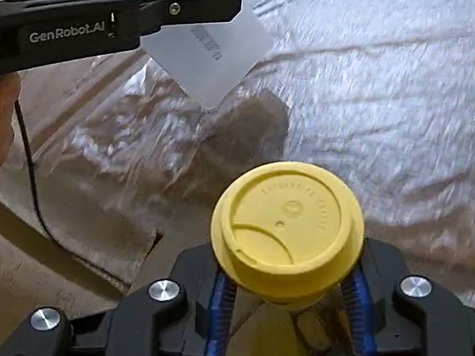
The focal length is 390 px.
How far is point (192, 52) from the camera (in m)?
0.180
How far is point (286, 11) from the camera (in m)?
0.283
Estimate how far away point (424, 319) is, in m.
0.067
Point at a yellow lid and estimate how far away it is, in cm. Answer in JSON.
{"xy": [288, 229], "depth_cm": 8.3}
